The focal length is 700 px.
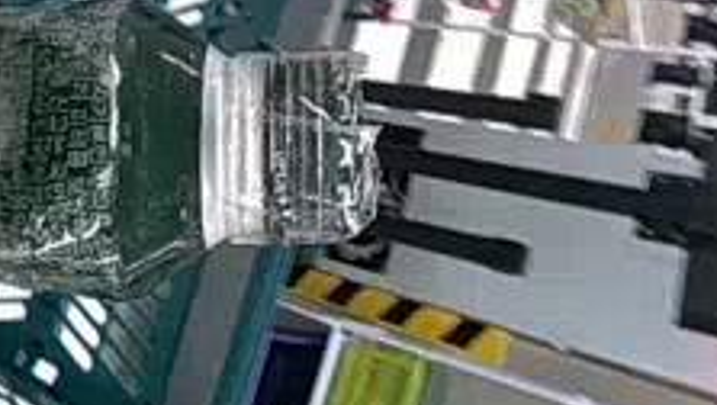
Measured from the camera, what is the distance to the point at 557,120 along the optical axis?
155.0cm

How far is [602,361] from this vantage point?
1911 mm

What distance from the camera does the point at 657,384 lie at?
6.058 feet

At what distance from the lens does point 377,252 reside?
7.204 ft

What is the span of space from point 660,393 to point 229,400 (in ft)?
5.622

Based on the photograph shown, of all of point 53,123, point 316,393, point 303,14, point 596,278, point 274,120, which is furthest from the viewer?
point 596,278

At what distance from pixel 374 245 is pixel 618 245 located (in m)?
0.676

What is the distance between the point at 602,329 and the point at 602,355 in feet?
0.205

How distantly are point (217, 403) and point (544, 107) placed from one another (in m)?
1.334

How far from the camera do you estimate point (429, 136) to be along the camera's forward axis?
2.107 meters

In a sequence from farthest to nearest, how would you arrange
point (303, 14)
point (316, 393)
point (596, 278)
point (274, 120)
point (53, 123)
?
1. point (596, 278)
2. point (316, 393)
3. point (303, 14)
4. point (274, 120)
5. point (53, 123)

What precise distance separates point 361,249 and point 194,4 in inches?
72.90

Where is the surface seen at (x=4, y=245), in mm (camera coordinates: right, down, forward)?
(-65, 8, 122)

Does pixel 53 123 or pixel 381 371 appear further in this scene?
pixel 381 371

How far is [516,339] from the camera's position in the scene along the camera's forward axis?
1980mm

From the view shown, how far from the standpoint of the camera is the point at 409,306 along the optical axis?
210.4 cm

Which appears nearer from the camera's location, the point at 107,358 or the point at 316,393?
the point at 107,358

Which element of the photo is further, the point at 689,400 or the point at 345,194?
the point at 689,400

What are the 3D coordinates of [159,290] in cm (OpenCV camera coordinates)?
(-10.4, 4.6, 35.7)

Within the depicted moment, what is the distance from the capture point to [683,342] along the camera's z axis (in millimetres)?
1829

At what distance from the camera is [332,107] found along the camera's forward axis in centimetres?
14.0

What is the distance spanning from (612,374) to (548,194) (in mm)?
824

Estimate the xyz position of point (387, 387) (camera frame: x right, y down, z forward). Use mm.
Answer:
(61, 445, 1766)
